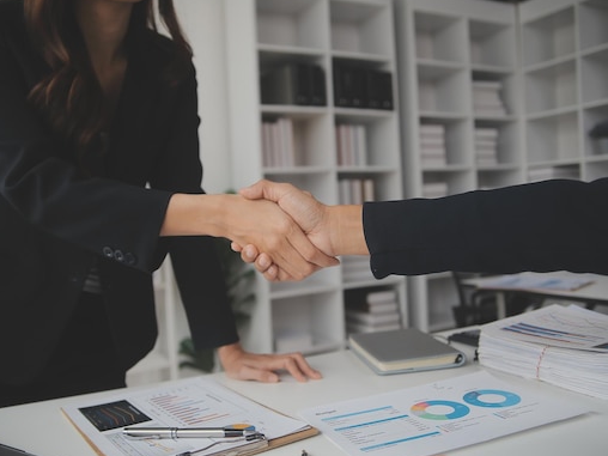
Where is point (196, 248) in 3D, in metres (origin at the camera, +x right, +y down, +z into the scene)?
(-0.25, 0.05, 1.24)

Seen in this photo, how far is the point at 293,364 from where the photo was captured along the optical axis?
3.55 ft

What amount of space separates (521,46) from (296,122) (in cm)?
220

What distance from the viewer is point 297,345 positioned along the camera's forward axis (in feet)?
11.5

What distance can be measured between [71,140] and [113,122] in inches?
4.2

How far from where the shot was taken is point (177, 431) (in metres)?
0.75

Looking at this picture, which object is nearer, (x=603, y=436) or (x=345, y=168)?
(x=603, y=436)

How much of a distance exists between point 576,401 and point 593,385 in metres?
0.05

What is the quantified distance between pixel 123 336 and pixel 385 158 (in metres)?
3.03

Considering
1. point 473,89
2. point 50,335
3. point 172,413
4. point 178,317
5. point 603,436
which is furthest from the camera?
point 473,89

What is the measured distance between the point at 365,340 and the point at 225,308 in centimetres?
33

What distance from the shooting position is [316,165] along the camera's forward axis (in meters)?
3.71

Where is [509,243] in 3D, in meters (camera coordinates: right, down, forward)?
(0.31, 0.02, 0.81)

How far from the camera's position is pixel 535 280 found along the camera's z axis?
8.66 ft

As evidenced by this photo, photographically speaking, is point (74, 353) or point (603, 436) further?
point (74, 353)

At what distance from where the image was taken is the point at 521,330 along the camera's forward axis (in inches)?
43.4

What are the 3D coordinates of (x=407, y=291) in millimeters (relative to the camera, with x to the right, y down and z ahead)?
(797, 489, 4161)

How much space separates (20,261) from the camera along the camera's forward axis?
1.08 m

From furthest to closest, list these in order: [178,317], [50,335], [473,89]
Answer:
[473,89]
[178,317]
[50,335]

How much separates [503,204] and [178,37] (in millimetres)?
908

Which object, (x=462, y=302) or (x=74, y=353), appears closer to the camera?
(x=74, y=353)

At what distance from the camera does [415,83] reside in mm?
4061

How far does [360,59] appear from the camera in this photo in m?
3.79
